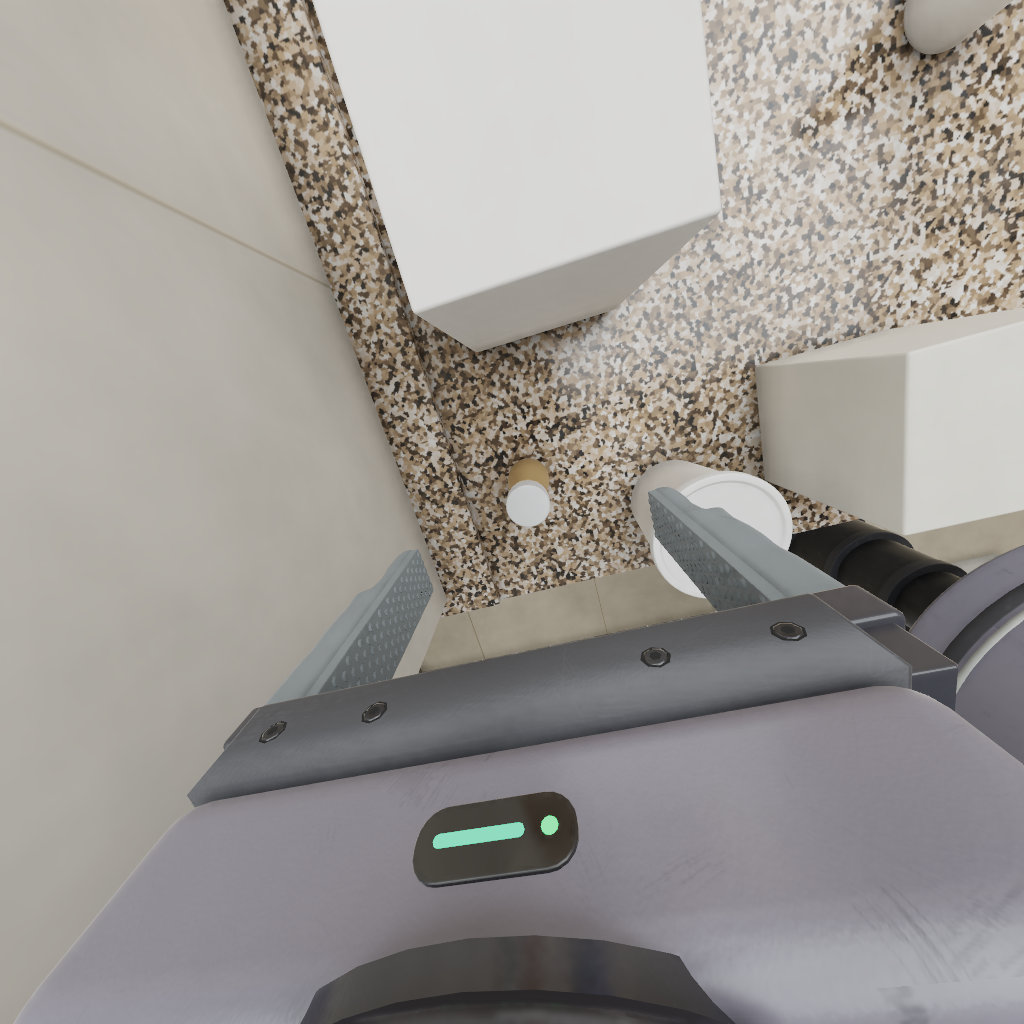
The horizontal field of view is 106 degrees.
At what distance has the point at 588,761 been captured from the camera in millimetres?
49

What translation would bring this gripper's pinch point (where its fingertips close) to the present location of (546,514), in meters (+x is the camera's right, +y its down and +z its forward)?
(0.016, -0.013, 0.111)

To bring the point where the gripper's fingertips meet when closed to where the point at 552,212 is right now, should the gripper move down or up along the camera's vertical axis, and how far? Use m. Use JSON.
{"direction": "up", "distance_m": 0.133}

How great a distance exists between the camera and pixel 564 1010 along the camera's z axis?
26 millimetres

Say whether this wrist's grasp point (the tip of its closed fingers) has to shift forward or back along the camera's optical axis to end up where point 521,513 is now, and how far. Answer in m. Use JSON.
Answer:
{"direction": "forward", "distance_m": 0.112}

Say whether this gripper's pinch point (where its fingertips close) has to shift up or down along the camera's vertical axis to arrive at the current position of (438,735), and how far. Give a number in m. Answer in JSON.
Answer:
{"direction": "down", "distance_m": 0.020}

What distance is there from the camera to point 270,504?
202mm

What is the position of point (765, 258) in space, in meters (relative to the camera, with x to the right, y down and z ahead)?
(0.212, -0.212, 0.323)

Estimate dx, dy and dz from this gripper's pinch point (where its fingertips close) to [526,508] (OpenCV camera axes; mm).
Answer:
(0, -18, 110)

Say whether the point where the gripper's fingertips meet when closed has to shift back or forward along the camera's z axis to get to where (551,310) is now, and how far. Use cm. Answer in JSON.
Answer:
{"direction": "forward", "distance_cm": 6.8}

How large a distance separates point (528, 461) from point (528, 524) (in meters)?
0.088

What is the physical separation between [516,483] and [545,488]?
2.4 centimetres

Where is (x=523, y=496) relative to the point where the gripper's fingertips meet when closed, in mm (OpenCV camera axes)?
(-2, -27, 108)

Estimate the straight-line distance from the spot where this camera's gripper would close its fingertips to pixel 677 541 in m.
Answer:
0.065

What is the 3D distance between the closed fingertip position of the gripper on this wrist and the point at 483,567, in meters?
0.235

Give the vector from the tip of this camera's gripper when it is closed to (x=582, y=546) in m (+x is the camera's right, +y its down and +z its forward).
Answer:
(0.064, 0.022, 0.225)

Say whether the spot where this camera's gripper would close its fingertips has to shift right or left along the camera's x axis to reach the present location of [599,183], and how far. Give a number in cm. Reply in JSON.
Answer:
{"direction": "right", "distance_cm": 2.3}

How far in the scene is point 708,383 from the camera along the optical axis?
355 mm

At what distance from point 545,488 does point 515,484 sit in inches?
0.95

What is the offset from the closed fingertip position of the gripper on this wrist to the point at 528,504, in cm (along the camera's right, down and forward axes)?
(0.2, -2.1, 10.9)
